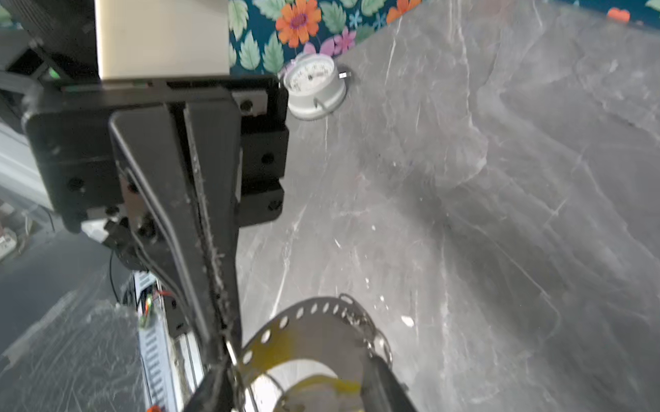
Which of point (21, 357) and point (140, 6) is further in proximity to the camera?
point (21, 357)

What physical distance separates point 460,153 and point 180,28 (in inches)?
17.56

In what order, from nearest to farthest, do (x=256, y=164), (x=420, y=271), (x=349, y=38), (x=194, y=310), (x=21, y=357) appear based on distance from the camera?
1. (x=194, y=310)
2. (x=256, y=164)
3. (x=420, y=271)
4. (x=21, y=357)
5. (x=349, y=38)

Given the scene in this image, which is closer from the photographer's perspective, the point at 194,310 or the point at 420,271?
the point at 194,310

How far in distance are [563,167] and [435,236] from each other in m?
0.174

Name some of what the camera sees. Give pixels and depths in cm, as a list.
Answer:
- yellow-tagged key (309, 411): 13.2 cm

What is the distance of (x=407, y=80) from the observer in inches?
23.98

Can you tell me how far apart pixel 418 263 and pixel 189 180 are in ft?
1.184

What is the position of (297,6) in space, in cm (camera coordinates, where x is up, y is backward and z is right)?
(38.8, -67.6, -6.7)

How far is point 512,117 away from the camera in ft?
1.668

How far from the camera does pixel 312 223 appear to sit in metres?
0.500

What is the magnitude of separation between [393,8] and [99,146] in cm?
82.2

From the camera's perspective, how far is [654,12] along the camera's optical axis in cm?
53.6

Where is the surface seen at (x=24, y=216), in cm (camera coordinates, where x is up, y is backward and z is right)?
(-2.1, -65.1, -63.3)

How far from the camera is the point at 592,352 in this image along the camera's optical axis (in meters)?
0.347

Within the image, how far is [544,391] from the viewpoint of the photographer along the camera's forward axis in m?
0.340

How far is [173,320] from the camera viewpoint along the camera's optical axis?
458 mm

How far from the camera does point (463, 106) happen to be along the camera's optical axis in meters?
0.543
